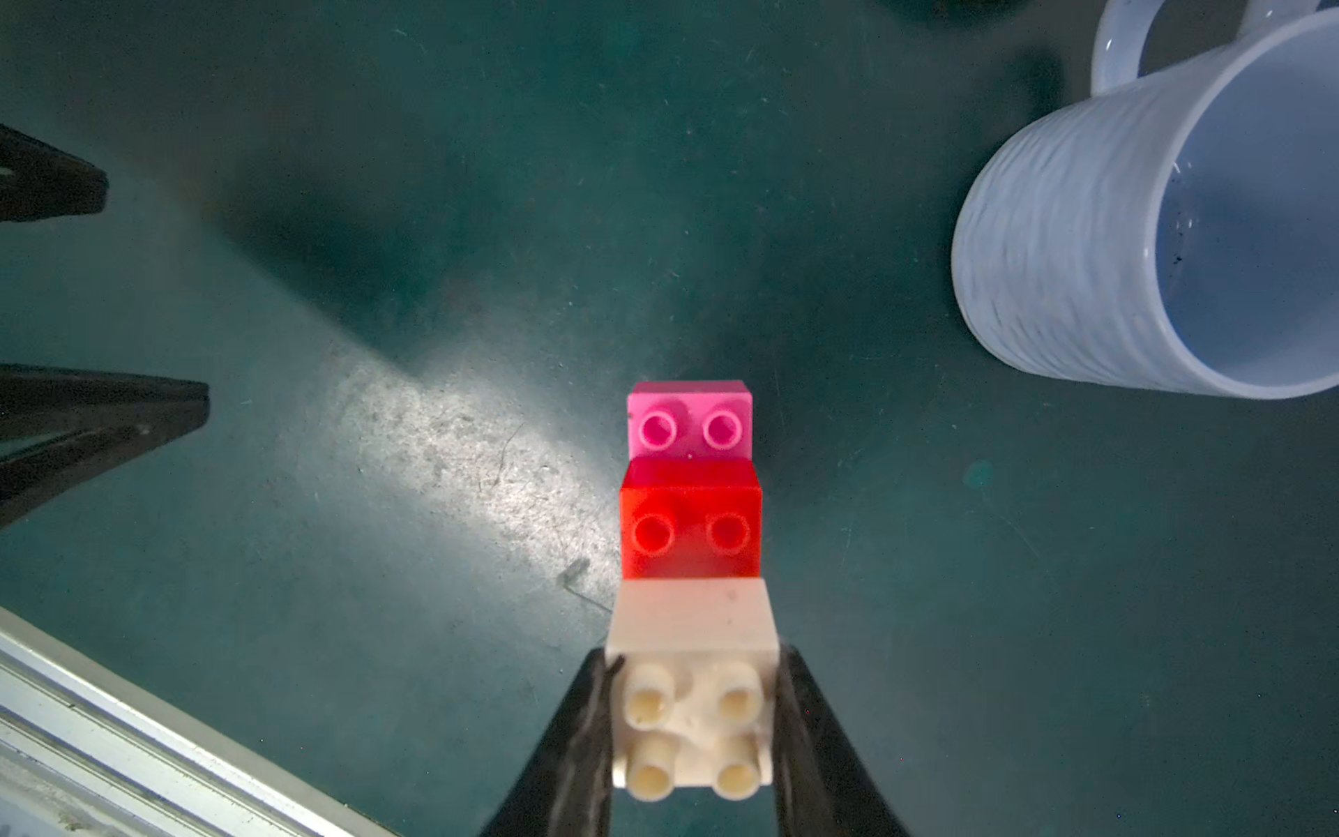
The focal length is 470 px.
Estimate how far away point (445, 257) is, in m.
0.208
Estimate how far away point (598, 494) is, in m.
0.229
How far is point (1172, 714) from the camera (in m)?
0.253
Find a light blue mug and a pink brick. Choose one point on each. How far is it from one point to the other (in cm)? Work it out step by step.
Light blue mug: pixel (1146, 239), depth ≈ 12.2 cm
Pink brick: pixel (690, 420), depth ≈ 11.1 cm
Offset in the image plane ≈ 12.7 cm
Depth offset = 12.2 − 11.1 = 1.1 cm
Straight-line distance = √(offset in the image plane² + depth offset²) = √(12.7² + 1.1²) = 12.7 cm
